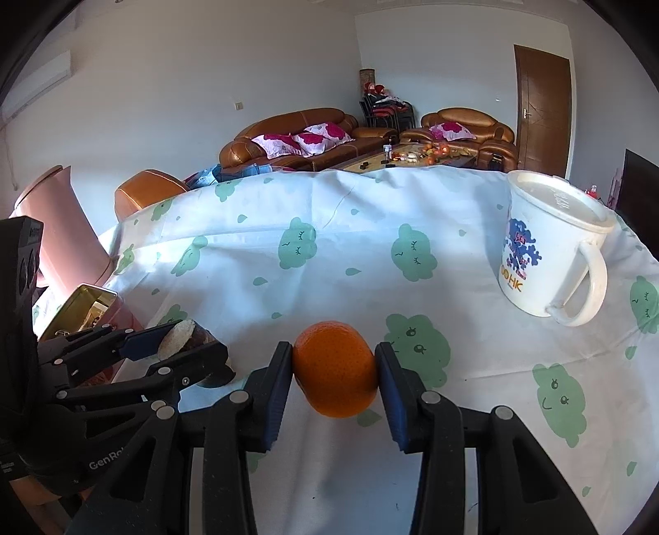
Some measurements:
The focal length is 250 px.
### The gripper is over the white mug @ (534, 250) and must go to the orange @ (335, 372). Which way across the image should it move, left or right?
left

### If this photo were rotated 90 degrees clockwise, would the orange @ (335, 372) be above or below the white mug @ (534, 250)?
above

